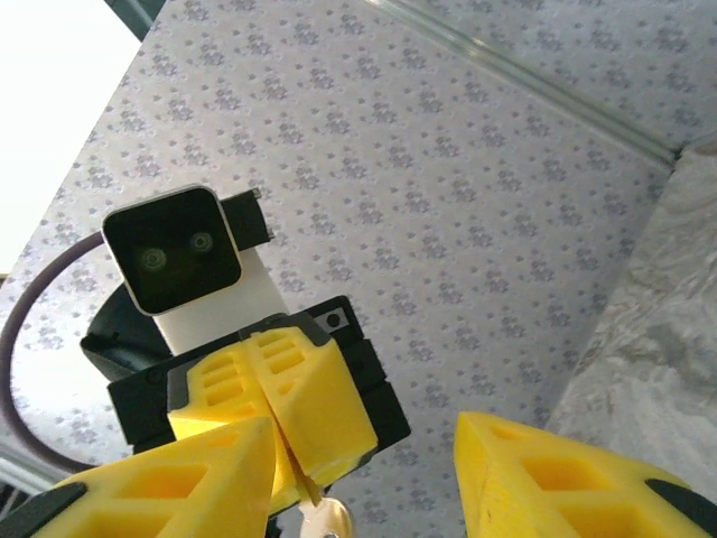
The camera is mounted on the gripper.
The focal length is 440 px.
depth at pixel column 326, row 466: 4.2 inches
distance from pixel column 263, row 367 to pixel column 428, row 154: 28.2 inches
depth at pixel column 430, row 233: 30.7 inches
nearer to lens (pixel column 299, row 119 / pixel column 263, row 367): pixel column 263, row 367
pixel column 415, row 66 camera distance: 31.0 inches
